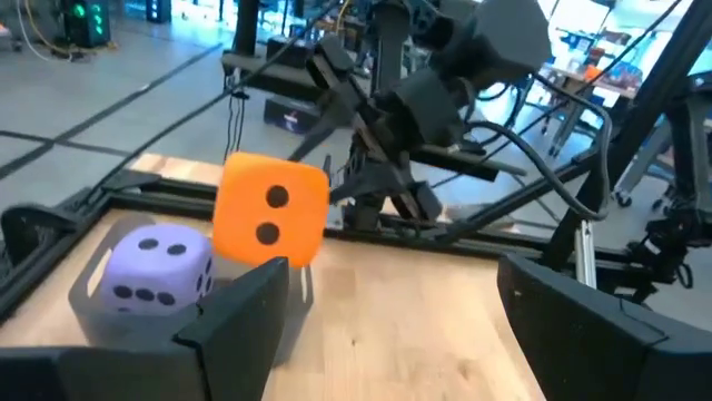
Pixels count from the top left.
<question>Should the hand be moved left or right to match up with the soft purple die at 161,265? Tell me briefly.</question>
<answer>Left, no doubt.</answer>
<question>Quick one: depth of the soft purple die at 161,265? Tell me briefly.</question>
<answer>About 323 millimetres.</answer>
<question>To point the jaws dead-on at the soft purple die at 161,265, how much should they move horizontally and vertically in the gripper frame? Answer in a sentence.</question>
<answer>The gripper should go 188 millimetres left and 107 millimetres down.</answer>
